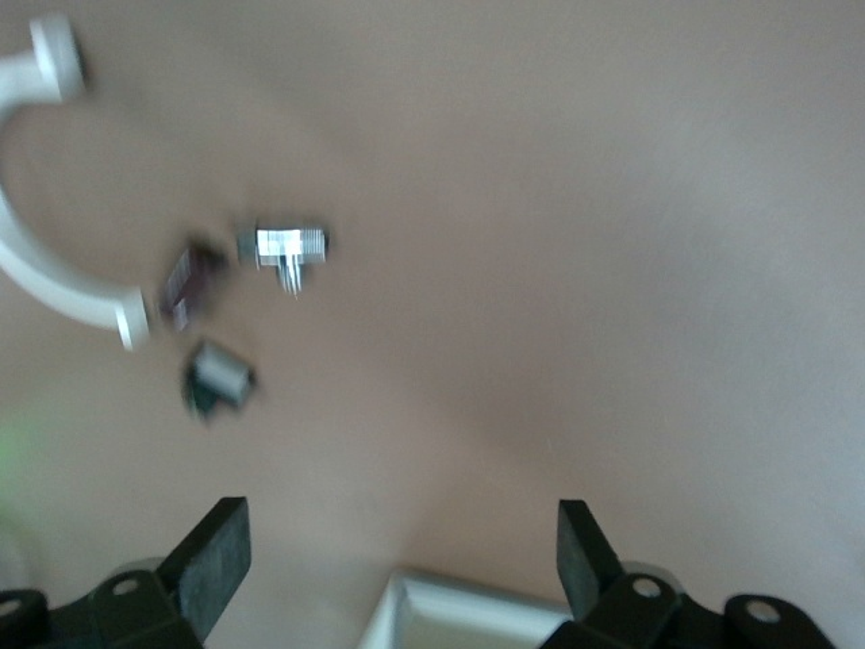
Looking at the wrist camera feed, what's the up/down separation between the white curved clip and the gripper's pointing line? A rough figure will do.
Up by 19 cm
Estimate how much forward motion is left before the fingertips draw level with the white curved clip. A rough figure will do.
~15 cm
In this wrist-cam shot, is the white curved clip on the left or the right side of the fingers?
Left
